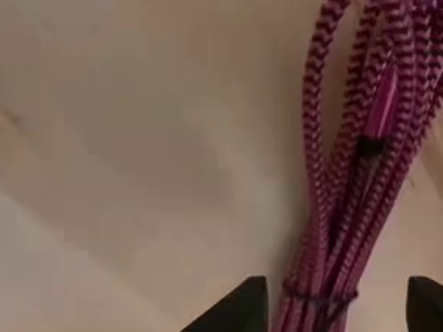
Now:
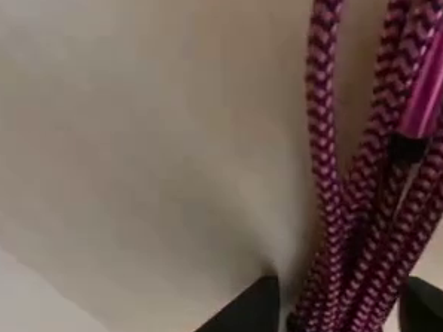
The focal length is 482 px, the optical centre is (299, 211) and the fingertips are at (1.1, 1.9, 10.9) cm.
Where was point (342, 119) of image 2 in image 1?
[329, 124]
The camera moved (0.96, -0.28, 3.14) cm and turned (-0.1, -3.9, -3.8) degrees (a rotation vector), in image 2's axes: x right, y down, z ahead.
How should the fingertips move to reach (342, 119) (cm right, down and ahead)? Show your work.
Same point in image 1: (329, 124)
Lens distortion: small
Without the rotation = (329, 124) rotated by (0.1, 3.9, 3.8) degrees = (368, 126)
Shift in x = 368 - 342 = 26 px
Pixels from centre = 368 - 299 = 69 px
Depth = (focal length * move right - pixels from centre * move ahead) / shift = (482 * 0.96 - 69 * 3.14) / 26 = (462.72 - 216.66) / 26 = 246.06 / 26 = 9.5 cm
Right of the camera = (x - centre x) * depth / focal length = (342 - 299) * 9.5 / 482 = 0.8 cm
Down from the camera = (y - centre y) * depth / focal length = (119 - 211) * 9.5 / 482 = -1.8 cm
From the fingertips = (right, down, depth) - fingertips = (0.8, -1.8, 9.5) - (1.1, 1.9, 10.9) = (-0.3, -3.7, -1.4) cm
Between the fingers? no
